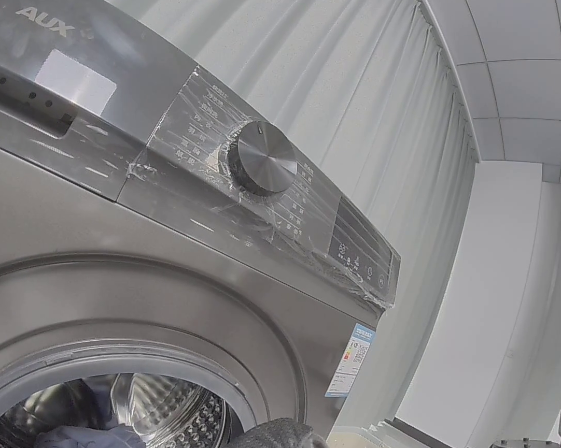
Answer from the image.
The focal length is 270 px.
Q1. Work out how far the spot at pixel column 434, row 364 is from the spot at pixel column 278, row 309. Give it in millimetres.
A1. 2351 millimetres

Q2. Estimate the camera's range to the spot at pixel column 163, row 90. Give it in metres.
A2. 0.174 metres

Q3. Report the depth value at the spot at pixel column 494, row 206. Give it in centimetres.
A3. 229.5 centimetres

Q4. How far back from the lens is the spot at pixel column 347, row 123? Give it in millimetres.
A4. 1149 millimetres

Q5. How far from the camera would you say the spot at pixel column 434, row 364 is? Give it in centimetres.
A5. 187.5 centimetres

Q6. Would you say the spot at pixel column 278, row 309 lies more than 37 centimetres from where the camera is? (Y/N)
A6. N

